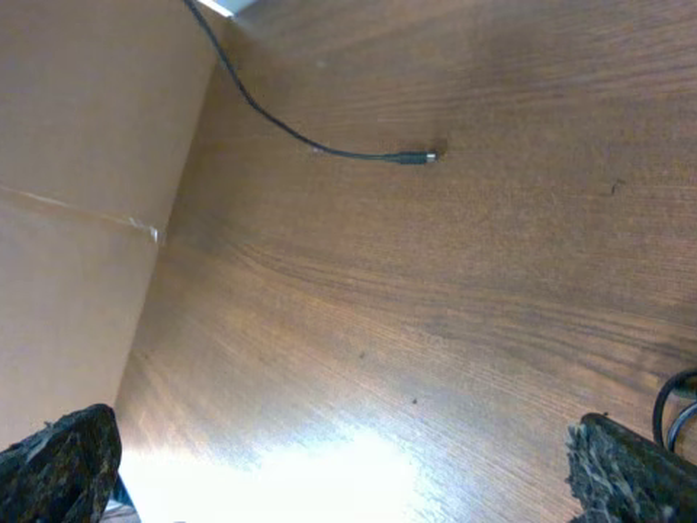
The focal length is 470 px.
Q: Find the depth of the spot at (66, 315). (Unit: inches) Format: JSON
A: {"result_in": 30.7}
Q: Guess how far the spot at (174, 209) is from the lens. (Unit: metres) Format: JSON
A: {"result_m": 0.845}
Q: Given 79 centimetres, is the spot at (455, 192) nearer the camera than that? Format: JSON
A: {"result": true}
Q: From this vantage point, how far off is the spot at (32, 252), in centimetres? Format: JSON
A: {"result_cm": 74.0}
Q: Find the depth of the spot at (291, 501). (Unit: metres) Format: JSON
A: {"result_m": 0.421}
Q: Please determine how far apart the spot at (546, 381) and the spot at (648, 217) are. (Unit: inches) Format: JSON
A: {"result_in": 4.2}
